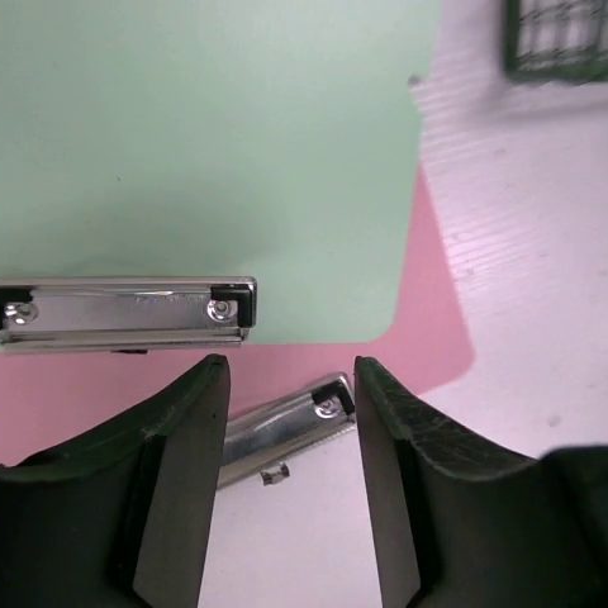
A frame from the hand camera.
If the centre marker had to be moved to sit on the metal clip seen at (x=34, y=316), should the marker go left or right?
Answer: left
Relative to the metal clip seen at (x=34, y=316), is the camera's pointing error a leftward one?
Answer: no
